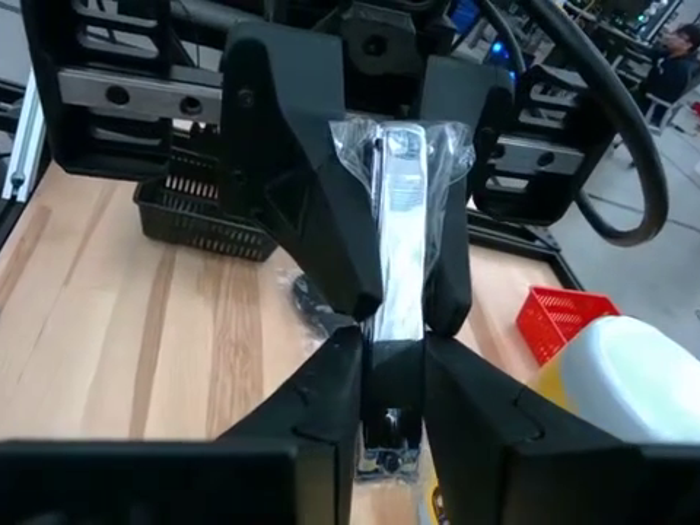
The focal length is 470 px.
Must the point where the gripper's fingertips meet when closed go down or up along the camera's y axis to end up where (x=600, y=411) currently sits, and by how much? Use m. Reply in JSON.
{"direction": "down", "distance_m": 0.061}

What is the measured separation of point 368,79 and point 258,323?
34.0cm

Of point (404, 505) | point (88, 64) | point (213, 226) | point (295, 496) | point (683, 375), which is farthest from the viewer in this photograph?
point (213, 226)

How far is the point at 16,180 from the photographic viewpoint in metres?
0.449

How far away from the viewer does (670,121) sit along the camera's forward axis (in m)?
5.218

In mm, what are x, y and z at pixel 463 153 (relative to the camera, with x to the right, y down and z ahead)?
(27, -26, 113)

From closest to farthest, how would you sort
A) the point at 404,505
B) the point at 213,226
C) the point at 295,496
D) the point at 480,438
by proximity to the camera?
the point at 295,496 < the point at 480,438 < the point at 404,505 < the point at 213,226

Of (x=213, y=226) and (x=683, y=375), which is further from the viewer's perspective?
(x=213, y=226)

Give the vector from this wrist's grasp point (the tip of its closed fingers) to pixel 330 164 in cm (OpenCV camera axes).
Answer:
(-1.4, -4.2, 0.1)

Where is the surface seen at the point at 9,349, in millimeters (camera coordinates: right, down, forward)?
(-254, 65, 346)

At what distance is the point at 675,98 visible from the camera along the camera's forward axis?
4.922 m

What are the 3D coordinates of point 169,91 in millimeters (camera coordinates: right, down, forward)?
(-53, -50, 138)

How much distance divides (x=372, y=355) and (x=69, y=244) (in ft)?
1.410

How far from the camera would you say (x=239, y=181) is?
0.467 ft

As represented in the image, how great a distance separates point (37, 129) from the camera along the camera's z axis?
456mm

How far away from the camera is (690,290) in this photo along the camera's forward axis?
10.548ft

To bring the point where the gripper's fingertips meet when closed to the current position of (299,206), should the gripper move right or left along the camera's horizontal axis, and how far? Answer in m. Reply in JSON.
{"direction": "left", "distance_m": 0.023}

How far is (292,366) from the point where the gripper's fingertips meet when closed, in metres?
0.344

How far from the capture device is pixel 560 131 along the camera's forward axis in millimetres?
172

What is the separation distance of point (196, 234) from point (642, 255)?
142.92 inches

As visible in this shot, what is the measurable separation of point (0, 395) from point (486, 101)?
364mm

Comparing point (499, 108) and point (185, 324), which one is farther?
point (185, 324)

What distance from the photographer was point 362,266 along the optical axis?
0.324 ft

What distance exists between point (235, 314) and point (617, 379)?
0.326 meters

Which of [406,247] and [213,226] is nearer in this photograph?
[406,247]

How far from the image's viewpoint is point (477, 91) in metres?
0.136

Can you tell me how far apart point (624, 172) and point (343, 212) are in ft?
16.918
